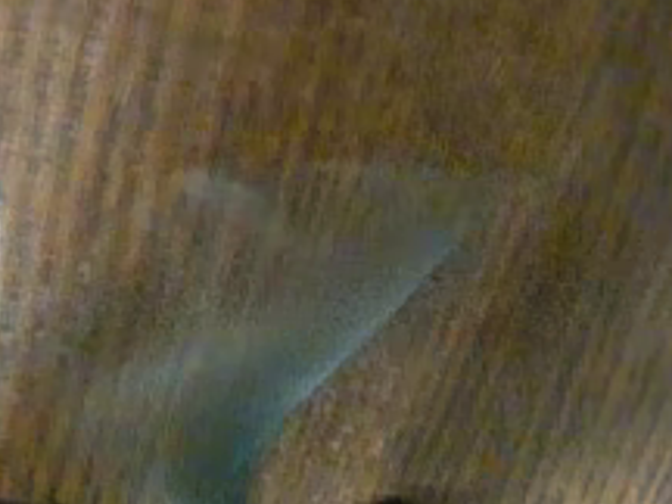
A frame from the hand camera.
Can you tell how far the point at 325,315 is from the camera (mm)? ~92 mm.
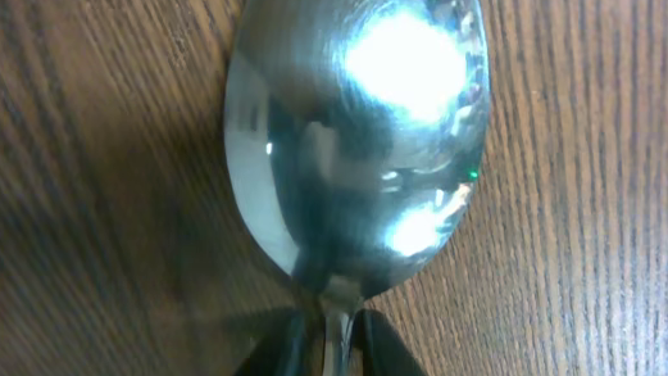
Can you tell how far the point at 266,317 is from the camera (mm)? ~96 mm.
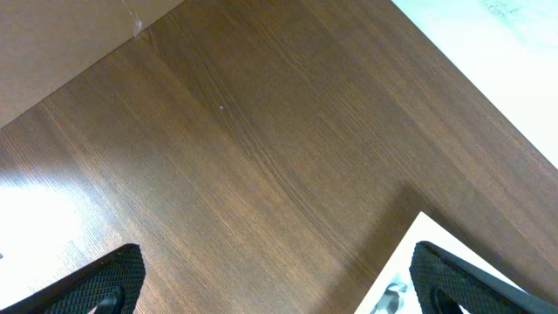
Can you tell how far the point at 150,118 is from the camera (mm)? ~484 mm.
